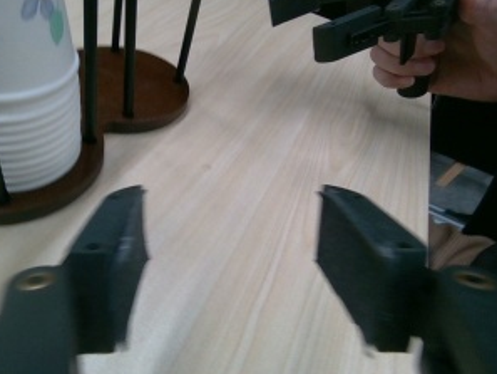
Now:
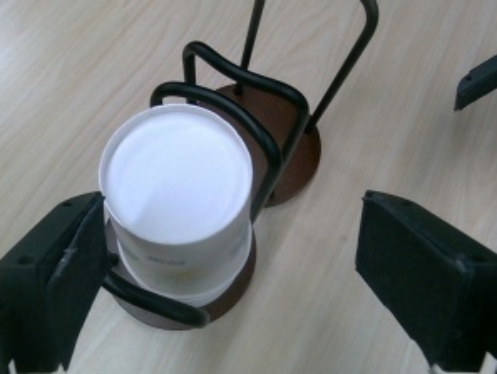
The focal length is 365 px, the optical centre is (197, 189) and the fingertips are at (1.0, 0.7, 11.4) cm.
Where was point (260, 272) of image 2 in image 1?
[105, 183]
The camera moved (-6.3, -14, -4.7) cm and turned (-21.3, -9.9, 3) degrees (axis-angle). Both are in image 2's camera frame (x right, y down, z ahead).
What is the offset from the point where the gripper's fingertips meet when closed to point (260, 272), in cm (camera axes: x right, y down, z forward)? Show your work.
Match in image 1: (105, 183)
Lens distortion: small
Corrected for the turn = (105, 183) rotated by (21.3, 9.9, -3) degrees = (162, 45)
Shift in y = 45 − 272 = -227 px
Pixels from centre = 45 − 189 = -144 px
Depth = (focal length × move down − pixels from centre × move ahead) / shift = (365 × (-14) − (-144) × (-4.7)) / (-227) = (-5110 − 676.8) / (-227) = -5786.8 / (-227) = 25.5 cm
Right of the camera = (x − centre x) × depth / focal length = (260 − 197) × 25.5 / 365 = 4.4 cm
Down from the camera = (y − centre y) × depth / focal length = (272 − 189) × 25.5 / 365 = 5.8 cm
From the fingertips = (right, down, depth) − fingertips = (4.4, 5.8, 25.5) − (1.0, 0.7, 11.4) = (3.4, 5.1, 14.1) cm
Would the fingertips close on that exact spot? no
